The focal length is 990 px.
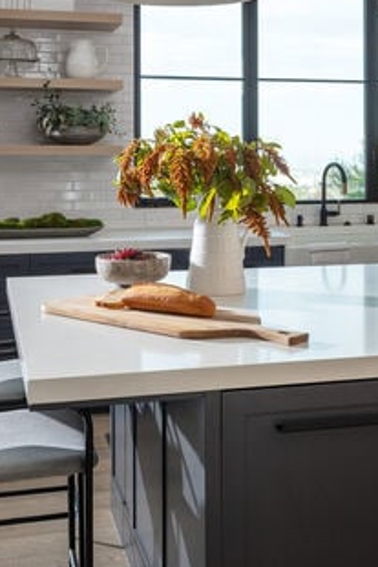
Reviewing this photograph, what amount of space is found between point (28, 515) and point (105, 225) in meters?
2.42

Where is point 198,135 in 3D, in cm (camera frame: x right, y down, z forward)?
(3, -43, 284)

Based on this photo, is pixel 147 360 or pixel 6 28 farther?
pixel 6 28

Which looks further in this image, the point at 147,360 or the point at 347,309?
the point at 347,309

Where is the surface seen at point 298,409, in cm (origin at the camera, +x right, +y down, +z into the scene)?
(24, 27, 216)

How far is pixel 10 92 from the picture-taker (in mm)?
5798

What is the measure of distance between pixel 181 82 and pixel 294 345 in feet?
13.6

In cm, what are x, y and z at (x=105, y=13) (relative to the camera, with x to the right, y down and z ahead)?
(-48, -153, 556)

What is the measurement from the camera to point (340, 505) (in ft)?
7.32

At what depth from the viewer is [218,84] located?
6.17 meters

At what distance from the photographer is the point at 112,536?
11.8ft

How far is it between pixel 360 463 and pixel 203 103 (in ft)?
14.0

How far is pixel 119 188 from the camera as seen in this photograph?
2.86 meters

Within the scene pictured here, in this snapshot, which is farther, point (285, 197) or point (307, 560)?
point (285, 197)

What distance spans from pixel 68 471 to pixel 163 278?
0.81 m

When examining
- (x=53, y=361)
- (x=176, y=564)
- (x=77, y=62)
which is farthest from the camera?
(x=77, y=62)

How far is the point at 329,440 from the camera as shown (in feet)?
7.21

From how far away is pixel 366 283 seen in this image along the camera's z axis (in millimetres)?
3261

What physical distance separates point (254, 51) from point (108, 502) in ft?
10.8

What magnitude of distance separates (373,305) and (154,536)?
876 millimetres

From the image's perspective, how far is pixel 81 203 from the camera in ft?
19.7

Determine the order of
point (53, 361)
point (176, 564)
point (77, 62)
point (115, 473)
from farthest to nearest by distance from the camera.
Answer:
1. point (77, 62)
2. point (115, 473)
3. point (176, 564)
4. point (53, 361)

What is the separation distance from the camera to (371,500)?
2.25m
